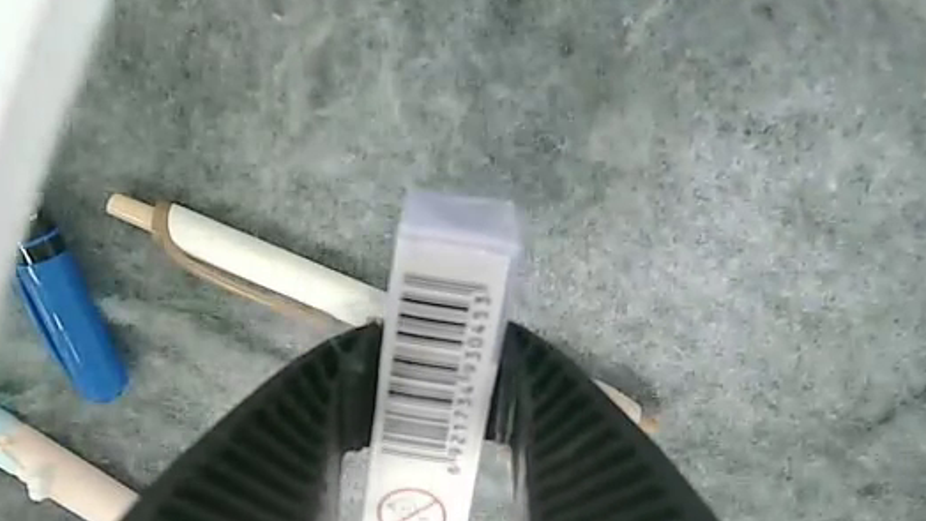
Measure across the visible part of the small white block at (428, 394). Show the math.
True span: about 1.7 cm
Opposite edges: (379, 386), (487, 404)
Apparent span = sqrt((487 - 379)^2 + (404 - 386)^2) = 109 px
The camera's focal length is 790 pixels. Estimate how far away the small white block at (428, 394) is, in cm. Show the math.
Distance from the camera = focal length * true span / apparent span = 790 * 1.7 / 109 = 12.3 cm
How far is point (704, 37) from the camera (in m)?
0.171
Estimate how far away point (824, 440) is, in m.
0.209
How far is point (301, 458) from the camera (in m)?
0.100
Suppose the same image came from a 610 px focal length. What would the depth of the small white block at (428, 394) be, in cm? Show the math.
Distance from the camera = focal length * true span / apparent span = 610 * 1.7 / 109 = 9.5 cm
